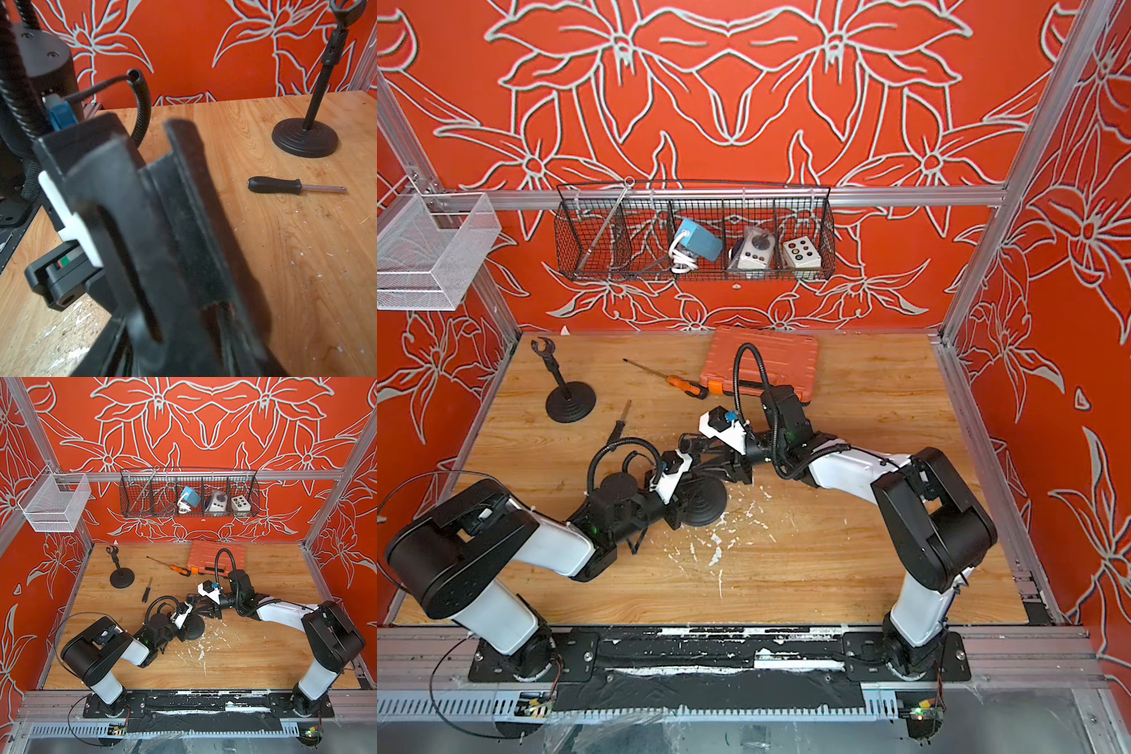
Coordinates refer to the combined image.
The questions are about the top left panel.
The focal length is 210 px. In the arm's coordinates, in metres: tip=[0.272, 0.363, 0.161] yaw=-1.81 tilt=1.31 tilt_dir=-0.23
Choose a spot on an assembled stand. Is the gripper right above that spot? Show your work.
Assembled stand: at (309, 131)
Going straight down, the gripper lands at: (184, 373)
Offset right in the image: about 0.244 m
Offset up in the image: about 0.333 m
Image right, in the arm's axes = (cos(yaw), sin(yaw)) = (cos(-1.81), sin(-1.81)) = (-0.237, -0.972)
Image up, in the arm's axes = (-sin(yaw), cos(yaw)) = (0.972, -0.237)
Move = offset right * image right + offset up * image up = 0.244 * (-0.237, -0.972) + 0.333 * (0.972, -0.237) = (0.266, -0.316) m
Target = tip + move = (0.272, 0.363) + (0.266, -0.316) = (0.538, 0.047) m
Distance to move = sqrt(0.266^2 + (-0.316)^2) = 0.413 m
Lined up (within 0.02 m)? 0.413 >= 0.02, so no
